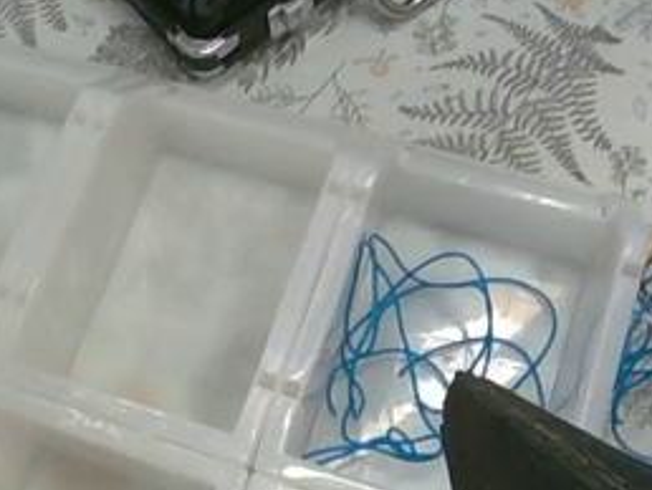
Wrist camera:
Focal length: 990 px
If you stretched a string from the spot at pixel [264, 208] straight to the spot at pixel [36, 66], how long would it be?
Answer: 13.7 centimetres
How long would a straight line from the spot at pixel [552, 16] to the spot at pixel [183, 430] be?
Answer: 30.9 centimetres
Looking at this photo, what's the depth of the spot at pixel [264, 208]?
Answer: 50.8 centimetres
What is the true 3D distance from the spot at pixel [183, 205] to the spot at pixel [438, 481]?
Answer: 18.4 centimetres
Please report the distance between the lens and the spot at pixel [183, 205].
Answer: 50.8 centimetres
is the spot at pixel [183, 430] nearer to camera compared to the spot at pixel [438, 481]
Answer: yep
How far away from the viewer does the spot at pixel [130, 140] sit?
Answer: 46.8 centimetres
